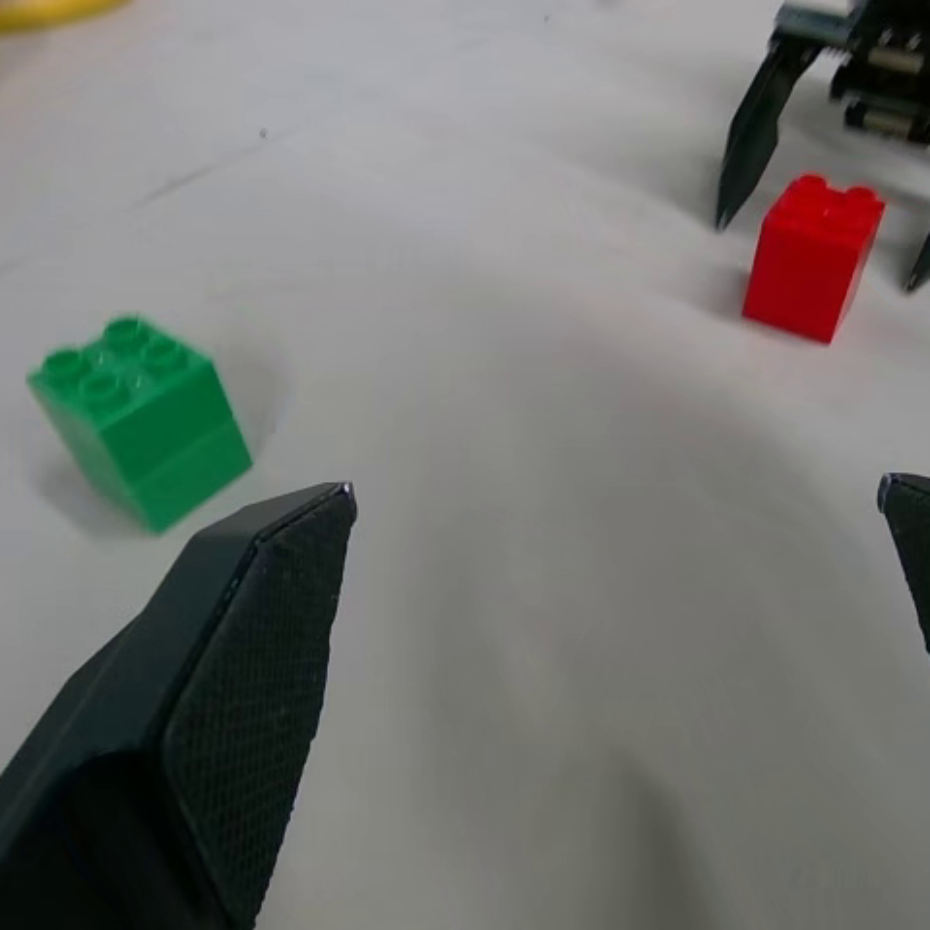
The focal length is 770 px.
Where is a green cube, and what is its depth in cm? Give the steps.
Location: (140, 417)
Edge pixels: (97, 336), (200, 502)
Apparent size = sqrt((200 - 97)^2 + (502 - 336)^2) = 195 px
Actual size: about 4.8 cm
Depth = focal length * actual size / apparent size = 770 * 4.8 / 195 = 19.0 cm
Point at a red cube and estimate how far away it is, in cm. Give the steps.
Location: (816, 254)
Edge pixels: (781, 330), (834, 187)
Apparent size = sqrt((834 - 781)^2 + (330 - 187)^2) = 153 px
Actual size: about 4.6 cm
Depth = focal length * actual size / apparent size = 770 * 4.6 / 153 = 23.2 cm
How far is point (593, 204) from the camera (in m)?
0.31
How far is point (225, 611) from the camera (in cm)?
6.6
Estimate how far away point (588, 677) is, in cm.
16.6
